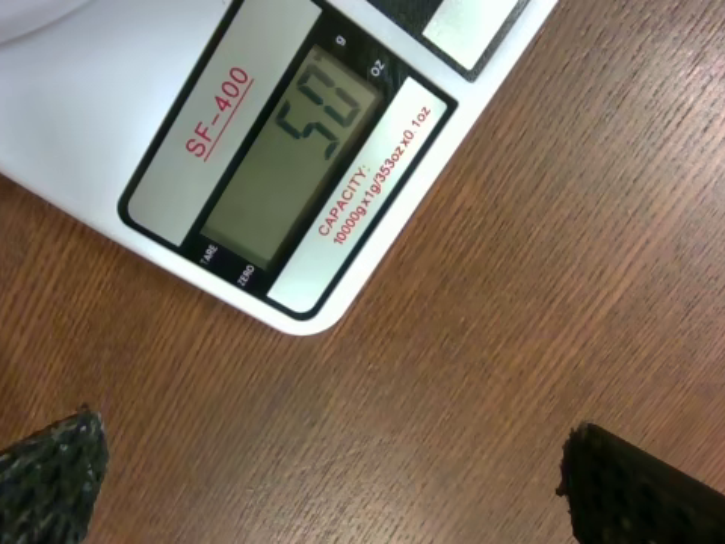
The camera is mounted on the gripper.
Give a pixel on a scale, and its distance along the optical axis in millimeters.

(86,123), 108 mm

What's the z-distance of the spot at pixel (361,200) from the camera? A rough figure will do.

The depth is 123 mm.

